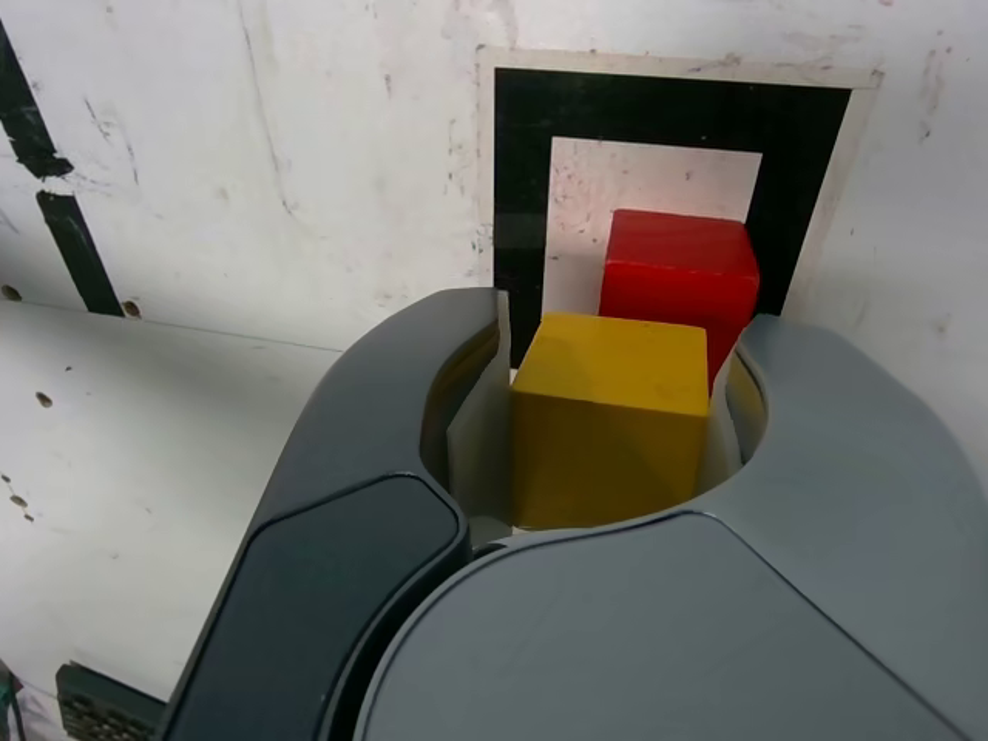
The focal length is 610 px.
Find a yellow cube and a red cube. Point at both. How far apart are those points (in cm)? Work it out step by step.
Yellow cube: pixel (598, 451), depth ≈ 11.5 cm
Red cube: pixel (673, 269), depth ≈ 15.4 cm
Offset in the image plane ≈ 4.9 cm
Depth offset = 15.4 - 11.5 = 3.9 cm
Total distance = √(offset in the image plane² + depth offset²) = √(4.9² + 3.9²) = 6.3 cm
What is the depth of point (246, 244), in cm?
23.0
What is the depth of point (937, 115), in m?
0.156
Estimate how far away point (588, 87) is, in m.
0.172
